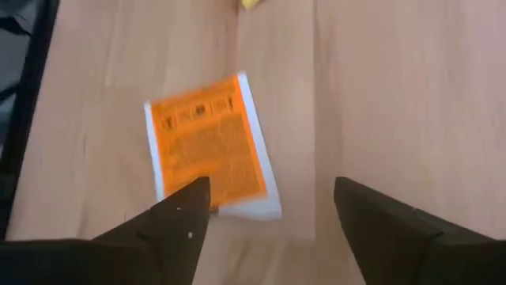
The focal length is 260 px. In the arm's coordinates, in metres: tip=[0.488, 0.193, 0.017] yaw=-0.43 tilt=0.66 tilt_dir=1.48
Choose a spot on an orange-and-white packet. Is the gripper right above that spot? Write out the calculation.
Orange-and-white packet: pixel (209, 150)
Where the gripper would land: (282, 191)
Offset right in the picture ≈ -0.037 m
Offset up in the picture ≈ 0.021 m
Picture right, in the arm's axes = (cos(yaw), sin(yaw)) = (cos(-0.43), sin(-0.43)) = (0.909, -0.417)
Picture up, in the arm's axes = (-sin(yaw), cos(yaw)) = (0.417, 0.909)
Move = offset right × picture right + offset up × picture up = -0.037 × (0.909, -0.417) + 0.021 × (0.417, 0.909) = (-0.025, 0.035) m
Goal = tip + move = (0.488, 0.193) + (-0.025, 0.035) = (0.463, 0.228) m
Distance to move = √((-0.025)² + 0.035²) = 0.043 m
Lined up (within 0.02 m)? 0.043 ≥ 0.02, so no
